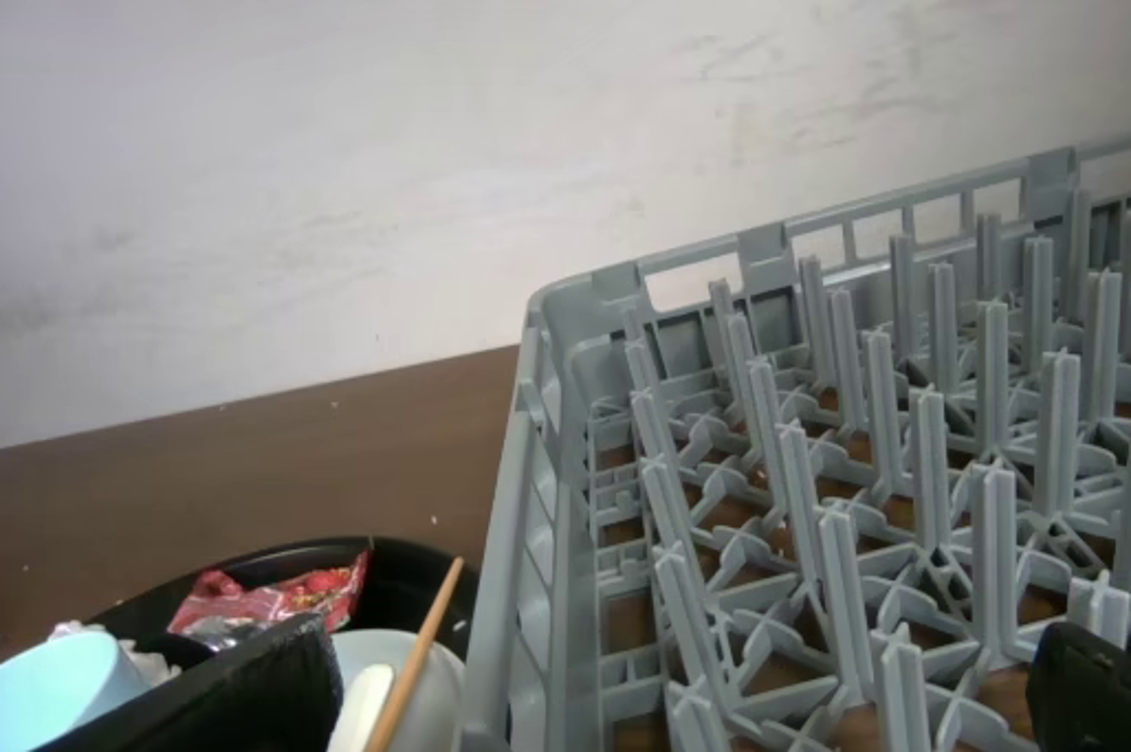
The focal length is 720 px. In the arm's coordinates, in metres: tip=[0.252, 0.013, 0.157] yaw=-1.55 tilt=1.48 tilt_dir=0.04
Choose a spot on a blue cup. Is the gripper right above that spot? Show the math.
Blue cup: pixel (71, 680)
Spot straight below the gripper: below the picture
Gap right in the picture: about -0.242 m
Gap up in the picture: about 0.101 m
Picture right, in the arm's axes = (cos(yaw), sin(yaw)) = (cos(-1.55), sin(-1.55)) = (0.021, -1.000)
Picture up, in the arm's axes = (-sin(yaw), cos(yaw)) = (1.000, 0.021)
Move = gap right * picture right + gap up * picture up = -0.242 * (0.021, -1.000) + 0.101 * (1.000, 0.021) = (0.096, 0.244) m
Goal = tip + move = (0.252, 0.013) + (0.096, 0.244) = (0.348, 0.257) m
Distance to move = sqrt(0.096^2 + 0.244^2) = 0.262 m
Lined up (within 0.02 m)? 0.262 >= 0.02, so no
